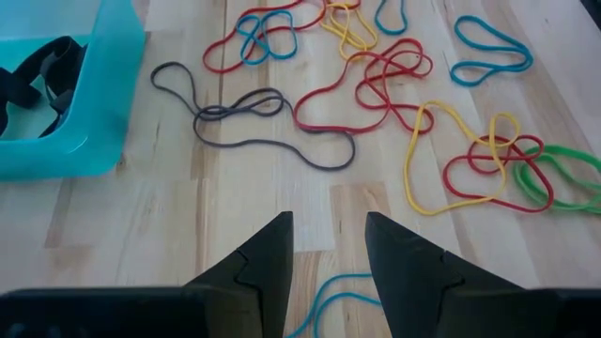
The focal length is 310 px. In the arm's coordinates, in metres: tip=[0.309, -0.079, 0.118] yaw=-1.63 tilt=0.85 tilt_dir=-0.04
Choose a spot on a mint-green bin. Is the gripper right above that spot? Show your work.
Mint-green bin: at (78, 151)
Going straight down, the gripper lands at: (320, 279)
Gap right in the picture ≈ -0.169 m
Gap up in the picture ≈ 0.077 m
Picture right, in the arm's axes = (cos(yaw), sin(yaw)) = (cos(-1.63), sin(-1.63)) = (-0.059, -0.998)
Picture up, in the arm's axes = (-sin(yaw), cos(yaw)) = (0.998, -0.059)
Move = gap right · picture right + gap up · picture up = -0.169 · (-0.059, -0.998) + 0.077 · (0.998, -0.059) = (0.087, 0.164) m
New position = tip + move = (0.309, -0.079) + (0.087, 0.164) = (0.396, 0.085) m
Distance to move = √(0.087² + 0.164²) = 0.186 m
Lined up (within 0.02 m)? 0.186 ≥ 0.02, so no
